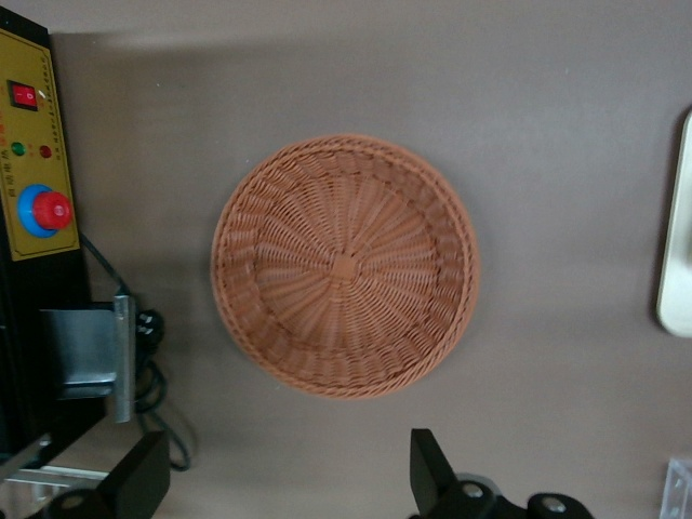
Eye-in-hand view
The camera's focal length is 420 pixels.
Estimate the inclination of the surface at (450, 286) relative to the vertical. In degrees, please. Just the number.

33

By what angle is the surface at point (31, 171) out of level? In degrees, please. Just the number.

88

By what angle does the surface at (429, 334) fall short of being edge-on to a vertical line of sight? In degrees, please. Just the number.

35

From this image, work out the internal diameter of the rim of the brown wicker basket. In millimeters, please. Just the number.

271

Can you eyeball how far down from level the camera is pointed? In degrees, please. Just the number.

79

